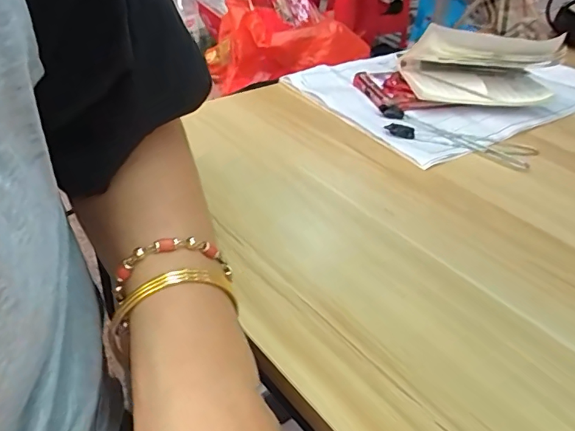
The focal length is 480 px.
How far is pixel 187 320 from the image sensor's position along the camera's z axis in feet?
0.650

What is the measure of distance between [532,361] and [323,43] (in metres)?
0.513

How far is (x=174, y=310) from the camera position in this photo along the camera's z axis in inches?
7.76

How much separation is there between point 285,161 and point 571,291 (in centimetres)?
21.9

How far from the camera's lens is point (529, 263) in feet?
1.074

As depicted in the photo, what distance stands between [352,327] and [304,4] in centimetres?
62.5

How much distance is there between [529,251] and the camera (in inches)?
13.30

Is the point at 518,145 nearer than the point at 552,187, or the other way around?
the point at 552,187

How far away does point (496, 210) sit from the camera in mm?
374

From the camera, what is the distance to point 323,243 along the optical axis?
324mm

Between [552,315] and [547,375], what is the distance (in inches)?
1.94

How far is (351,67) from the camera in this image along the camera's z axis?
55.9 centimetres

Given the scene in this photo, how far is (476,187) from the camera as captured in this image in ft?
1.295

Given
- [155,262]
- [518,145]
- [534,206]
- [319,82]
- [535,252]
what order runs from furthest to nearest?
[319,82] → [518,145] → [534,206] → [535,252] → [155,262]

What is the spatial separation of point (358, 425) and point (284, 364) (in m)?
0.045

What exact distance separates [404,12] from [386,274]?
2.544m

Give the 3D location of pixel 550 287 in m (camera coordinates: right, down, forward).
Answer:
(0.164, 0.045, 0.315)

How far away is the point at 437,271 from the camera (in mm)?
315

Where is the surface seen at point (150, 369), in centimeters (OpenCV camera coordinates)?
(-5.3, 5.9, 18.1)

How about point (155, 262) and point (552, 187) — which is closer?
point (155, 262)

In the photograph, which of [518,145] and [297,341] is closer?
[297,341]

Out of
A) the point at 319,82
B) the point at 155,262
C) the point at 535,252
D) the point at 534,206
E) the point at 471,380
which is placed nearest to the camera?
the point at 155,262

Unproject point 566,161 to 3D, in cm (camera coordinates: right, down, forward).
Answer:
(24.2, -4.7, 43.9)
